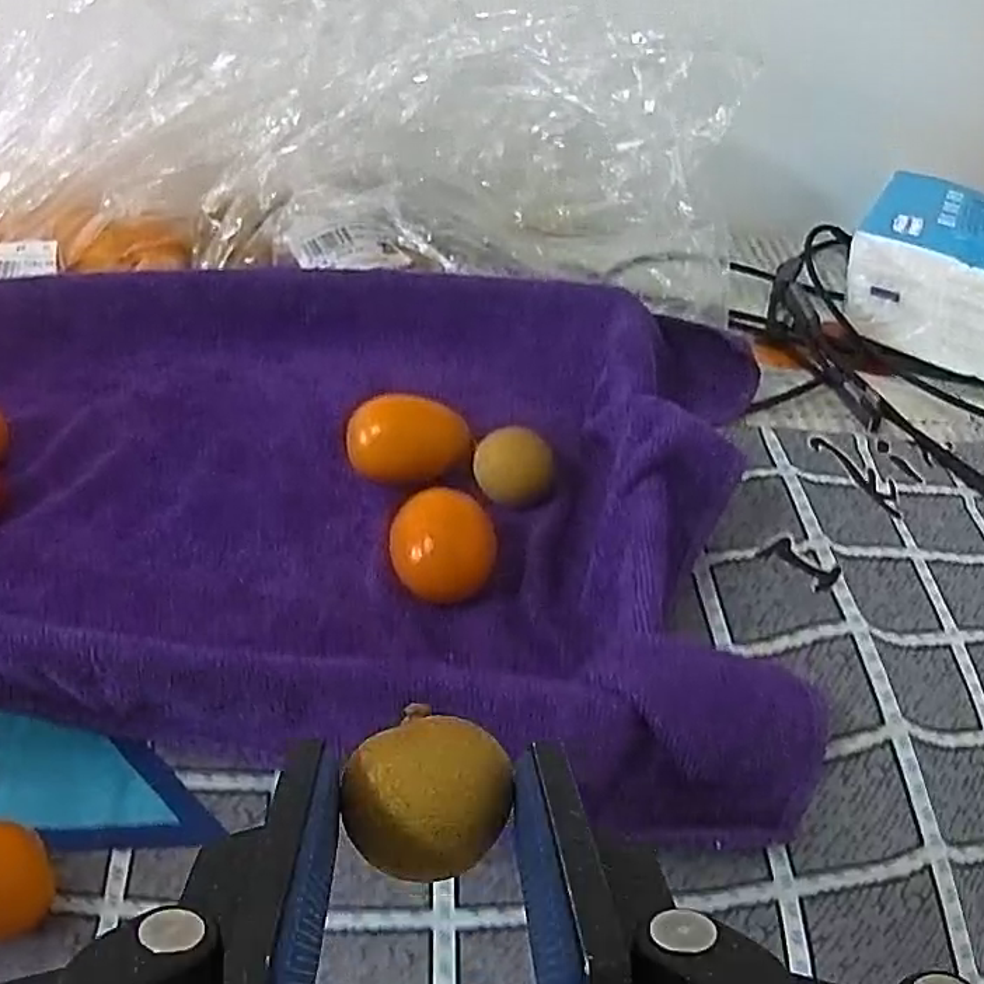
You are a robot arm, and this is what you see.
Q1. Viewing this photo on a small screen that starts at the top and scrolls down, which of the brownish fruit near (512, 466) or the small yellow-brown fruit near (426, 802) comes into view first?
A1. The brownish fruit

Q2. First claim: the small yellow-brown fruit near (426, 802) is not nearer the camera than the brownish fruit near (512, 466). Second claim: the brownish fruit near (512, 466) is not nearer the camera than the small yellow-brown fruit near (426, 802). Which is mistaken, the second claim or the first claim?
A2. The first claim

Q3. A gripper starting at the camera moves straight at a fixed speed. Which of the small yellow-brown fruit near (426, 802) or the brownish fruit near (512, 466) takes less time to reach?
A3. The small yellow-brown fruit

